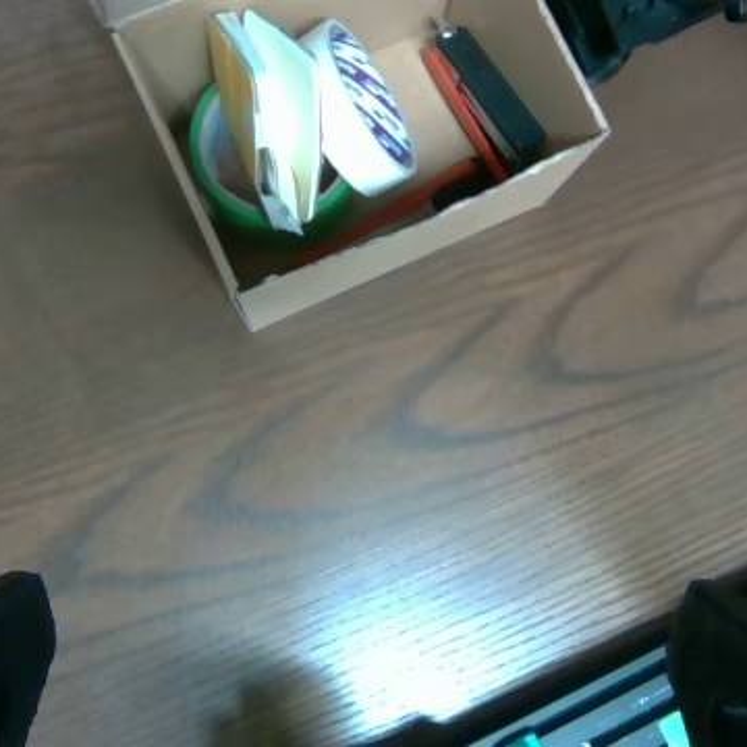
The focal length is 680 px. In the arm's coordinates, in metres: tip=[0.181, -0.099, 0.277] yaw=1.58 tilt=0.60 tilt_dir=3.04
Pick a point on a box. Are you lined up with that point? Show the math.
Box: pixel (156, 32)
Spot straight below the gripper: (316, 505)
Gap right in the picture ≈ -0.080 m
Gap up in the picture ≈ 0.224 m
Picture right, in the arm's axes = (cos(yaw), sin(yaw)) = (cos(1.58), sin(1.58)) = (-0.009, 1.000)
Picture up, in the arm's axes = (-sin(yaw), cos(yaw)) = (-1.000, -0.009)
Move = gap right * picture right + gap up * picture up = -0.080 * (-0.009, 1.000) + 0.224 * (-1.000, -0.009) = (-0.223, -0.082) m
Goal = tip + move = (0.181, -0.099) + (-0.223, -0.082) = (-0.042, -0.181) m
Distance to move = sqrt((-0.223)^2 + (-0.082)^2) = 0.238 m
Lined up (within 0.02 m)? 0.238 >= 0.02, so no
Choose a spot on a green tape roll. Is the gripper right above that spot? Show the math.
Green tape roll: pixel (239, 214)
Spot straight below the gripper: (316, 505)
Gap right in the picture ≈ -0.043 m
Gap up in the picture ≈ 0.152 m
Picture right, in the arm's axes = (cos(yaw), sin(yaw)) = (cos(1.58), sin(1.58)) = (-0.009, 1.000)
Picture up, in the arm's axes = (-sin(yaw), cos(yaw)) = (-1.000, -0.009)
Move = gap right * picture right + gap up * picture up = -0.043 * (-0.009, 1.000) + 0.152 * (-1.000, -0.009) = (-0.152, -0.044) m
Goal = tip + move = (0.181, -0.099) + (-0.152, -0.044) = (0.029, -0.143) m
Distance to move = sqrt((-0.152)^2 + (-0.044)^2) = 0.158 m
Lined up (within 0.02 m)? 0.158 >= 0.02, so no
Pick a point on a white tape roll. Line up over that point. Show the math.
White tape roll: pixel (368, 148)
Spot straight below the gripper: (316, 505)
Gap right in the picture ≈ 0.022 m
Gap up in the picture ≈ 0.176 m
Picture right, in the arm's axes = (cos(yaw), sin(yaw)) = (cos(1.58), sin(1.58)) = (-0.009, 1.000)
Picture up, in the arm's axes = (-sin(yaw), cos(yaw)) = (-1.000, -0.009)
Move = gap right * picture right + gap up * picture up = 0.022 * (-0.009, 1.000) + 0.176 * (-1.000, -0.009) = (-0.176, 0.020) m
Goal = tip + move = (0.181, -0.099) + (-0.176, 0.020) = (0.005, -0.079) m
Distance to move = sqrt((-0.176)^2 + 0.020^2) = 0.177 m
Already lined up (within 0.02 m)? 0.177 >= 0.02, so no
